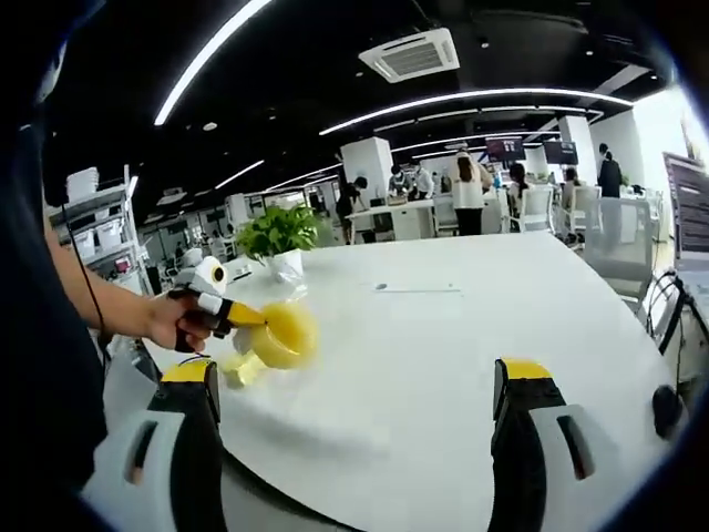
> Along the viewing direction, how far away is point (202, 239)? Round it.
approx. 5.3m
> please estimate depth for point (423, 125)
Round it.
approx. 4.8m
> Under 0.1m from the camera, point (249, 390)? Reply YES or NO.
NO
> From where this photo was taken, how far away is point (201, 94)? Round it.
approx. 1.9m
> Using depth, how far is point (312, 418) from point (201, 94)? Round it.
approx. 3.4m
